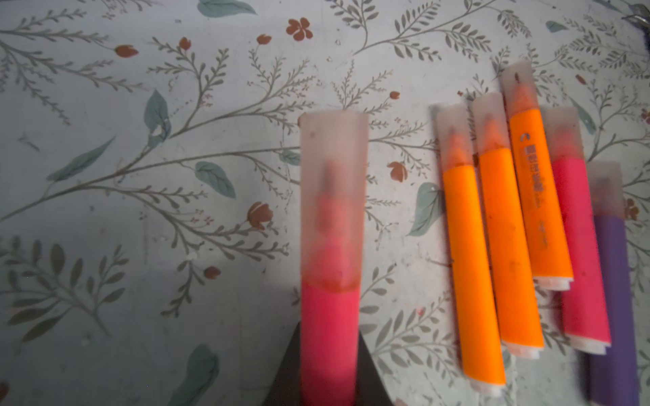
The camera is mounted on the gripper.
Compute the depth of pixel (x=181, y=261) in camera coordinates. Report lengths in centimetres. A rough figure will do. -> 10 centimetres from the camera.
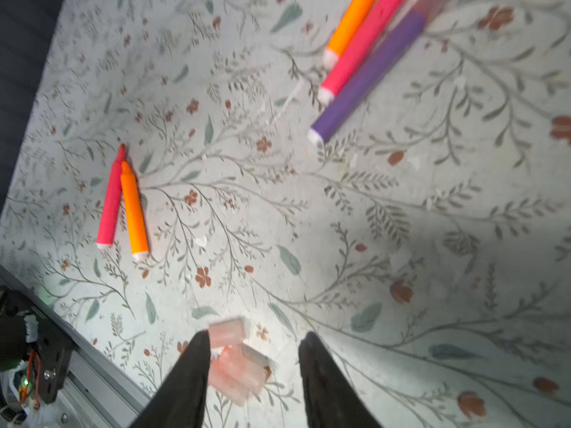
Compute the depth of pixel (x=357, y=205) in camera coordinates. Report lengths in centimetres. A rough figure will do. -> 17 centimetres from the camera.
